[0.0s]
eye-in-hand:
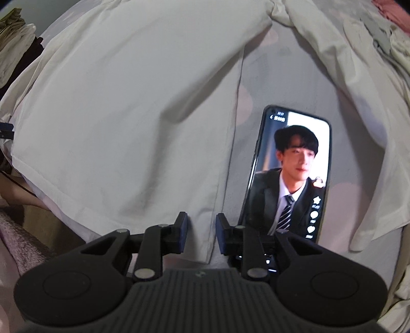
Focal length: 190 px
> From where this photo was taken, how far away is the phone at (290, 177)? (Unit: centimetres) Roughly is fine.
~16 cm
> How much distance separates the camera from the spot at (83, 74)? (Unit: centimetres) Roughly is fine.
~25 cm
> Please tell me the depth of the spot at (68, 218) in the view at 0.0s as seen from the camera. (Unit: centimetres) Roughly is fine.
~19 cm
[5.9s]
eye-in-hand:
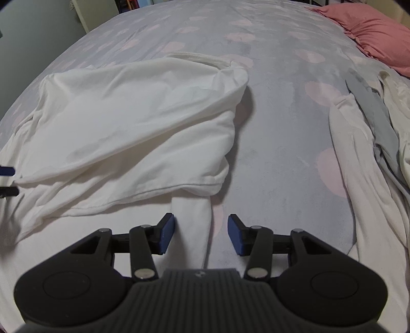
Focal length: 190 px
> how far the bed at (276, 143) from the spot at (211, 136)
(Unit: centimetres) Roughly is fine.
~9 cm
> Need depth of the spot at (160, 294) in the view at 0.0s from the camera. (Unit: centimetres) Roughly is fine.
~5 cm
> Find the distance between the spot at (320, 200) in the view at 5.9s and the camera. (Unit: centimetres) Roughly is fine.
~17 cm
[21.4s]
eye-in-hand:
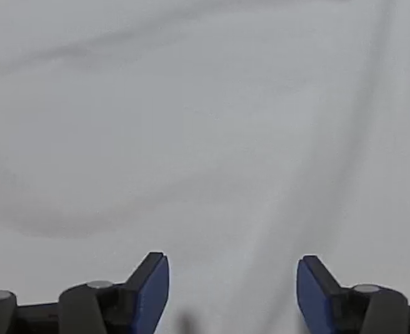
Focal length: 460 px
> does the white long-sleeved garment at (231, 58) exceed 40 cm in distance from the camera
no
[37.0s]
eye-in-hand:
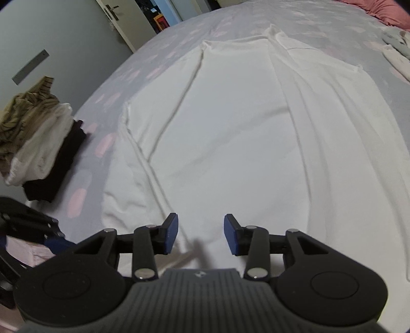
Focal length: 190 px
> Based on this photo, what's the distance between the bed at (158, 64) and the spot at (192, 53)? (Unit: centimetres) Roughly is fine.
~18 cm
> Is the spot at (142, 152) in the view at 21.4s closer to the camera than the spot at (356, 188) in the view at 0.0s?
no
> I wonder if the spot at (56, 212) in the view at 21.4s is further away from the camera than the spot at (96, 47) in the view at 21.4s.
no
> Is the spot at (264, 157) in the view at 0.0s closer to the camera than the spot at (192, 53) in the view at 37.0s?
yes
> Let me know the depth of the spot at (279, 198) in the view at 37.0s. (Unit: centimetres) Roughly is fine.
~18 cm
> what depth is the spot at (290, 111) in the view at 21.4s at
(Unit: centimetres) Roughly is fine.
~25 cm
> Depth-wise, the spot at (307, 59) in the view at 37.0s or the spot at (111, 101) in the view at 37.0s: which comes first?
the spot at (307, 59) in the view at 37.0s
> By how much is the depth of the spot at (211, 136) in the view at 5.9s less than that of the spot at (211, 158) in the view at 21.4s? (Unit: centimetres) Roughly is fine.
6 cm
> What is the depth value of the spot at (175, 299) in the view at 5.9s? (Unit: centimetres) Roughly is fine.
~5 cm
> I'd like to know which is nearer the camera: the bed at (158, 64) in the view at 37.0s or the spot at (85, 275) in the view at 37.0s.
the spot at (85, 275) in the view at 37.0s
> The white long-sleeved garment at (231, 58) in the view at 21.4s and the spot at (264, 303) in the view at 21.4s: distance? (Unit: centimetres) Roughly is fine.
~14 cm
